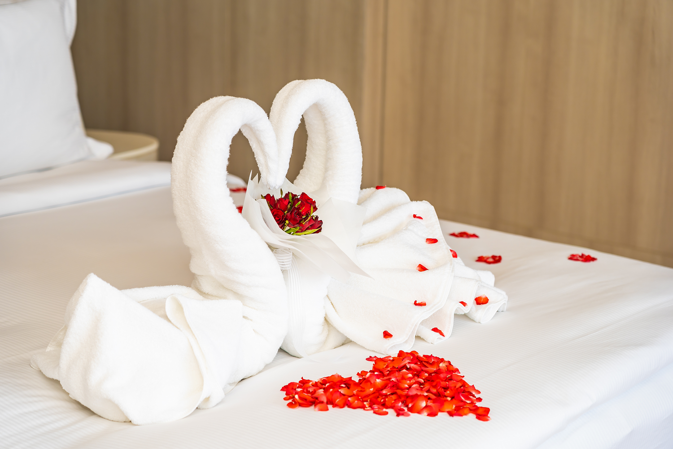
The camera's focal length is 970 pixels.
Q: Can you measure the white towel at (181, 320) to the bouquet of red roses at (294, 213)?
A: About 0.7 ft apart.
